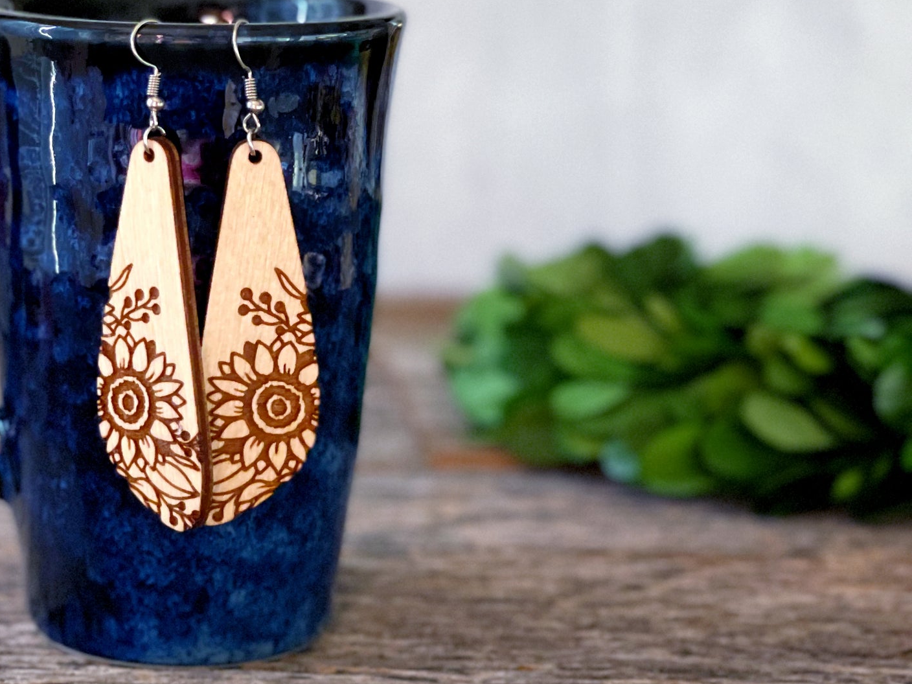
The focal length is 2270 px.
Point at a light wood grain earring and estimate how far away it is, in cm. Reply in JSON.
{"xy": [256, 329], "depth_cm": 45.1}
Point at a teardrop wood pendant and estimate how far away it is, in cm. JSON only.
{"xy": [155, 345], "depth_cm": 44.8}
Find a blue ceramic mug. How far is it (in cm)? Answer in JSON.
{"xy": [65, 290], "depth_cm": 46.0}
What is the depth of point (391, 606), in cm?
51.1
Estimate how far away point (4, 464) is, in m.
0.49
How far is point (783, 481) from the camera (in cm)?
56.9
